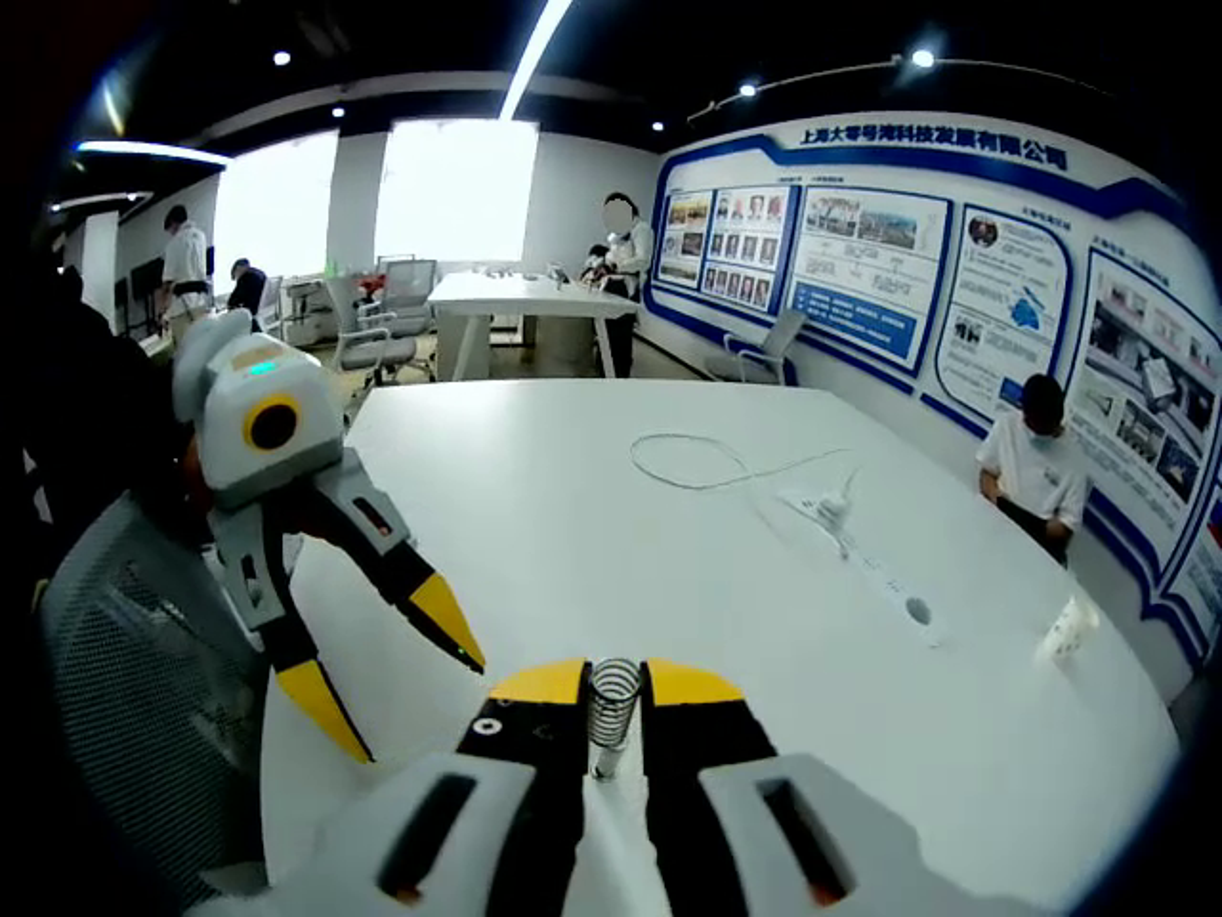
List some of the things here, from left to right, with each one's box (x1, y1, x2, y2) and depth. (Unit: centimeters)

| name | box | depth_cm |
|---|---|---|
| gray office chair | [325, 277, 416, 388] | 205.2 |
| gray office chair | [359, 258, 435, 338] | 272.1 |
| white table | [428, 273, 638, 380] | 191.3 |
| blue white poster | [655, 191, 712, 288] | 368.1 |
| blue white poster | [701, 185, 790, 311] | 277.4 |
| gray office chair | [706, 309, 806, 386] | 258.6 |
| white power strip | [777, 491, 943, 648] | 43.5 |
| blue white poster | [789, 185, 951, 373] | 185.9 |

